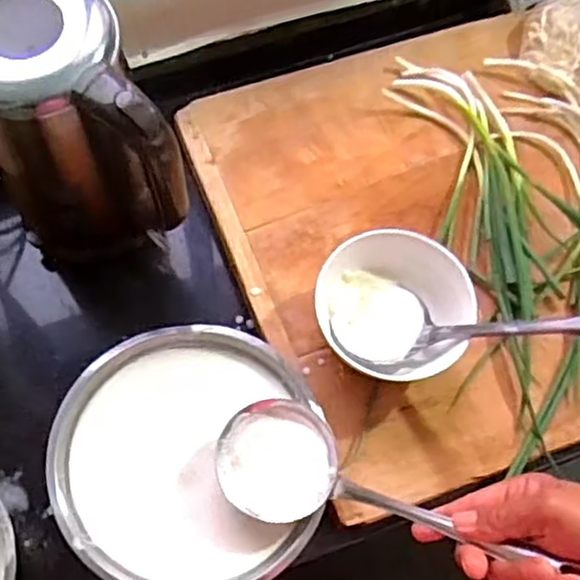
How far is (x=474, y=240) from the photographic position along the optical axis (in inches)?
28.17

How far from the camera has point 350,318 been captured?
0.650 metres

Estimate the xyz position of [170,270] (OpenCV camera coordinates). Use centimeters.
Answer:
(-13.0, -2.1, 73.4)

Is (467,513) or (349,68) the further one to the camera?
(349,68)

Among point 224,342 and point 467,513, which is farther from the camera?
point 224,342

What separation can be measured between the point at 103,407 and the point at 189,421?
0.262 feet

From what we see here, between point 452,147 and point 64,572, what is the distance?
0.578 m

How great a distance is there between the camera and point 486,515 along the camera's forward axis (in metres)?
0.472

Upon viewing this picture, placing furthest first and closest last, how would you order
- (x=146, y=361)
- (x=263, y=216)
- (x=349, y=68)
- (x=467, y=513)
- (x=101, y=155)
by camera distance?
(x=349, y=68)
(x=263, y=216)
(x=146, y=361)
(x=101, y=155)
(x=467, y=513)

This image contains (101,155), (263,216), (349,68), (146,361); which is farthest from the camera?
(349,68)

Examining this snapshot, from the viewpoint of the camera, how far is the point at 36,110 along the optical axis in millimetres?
518

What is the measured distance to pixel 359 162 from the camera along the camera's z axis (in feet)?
2.423

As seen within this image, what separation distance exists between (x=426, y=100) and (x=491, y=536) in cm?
48.4

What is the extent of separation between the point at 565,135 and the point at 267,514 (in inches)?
20.11

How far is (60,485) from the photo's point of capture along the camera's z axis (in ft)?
1.876

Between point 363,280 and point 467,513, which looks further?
point 363,280

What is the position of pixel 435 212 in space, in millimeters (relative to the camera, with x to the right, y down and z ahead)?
(148, -78, 724)

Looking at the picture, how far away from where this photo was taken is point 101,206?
0.617 m

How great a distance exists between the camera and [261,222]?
2.313 feet

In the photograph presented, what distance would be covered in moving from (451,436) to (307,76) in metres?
0.419

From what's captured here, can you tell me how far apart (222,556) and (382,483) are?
6.32 inches

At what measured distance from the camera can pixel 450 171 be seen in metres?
0.735

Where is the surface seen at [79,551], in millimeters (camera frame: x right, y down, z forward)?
(-176, 218, 544)
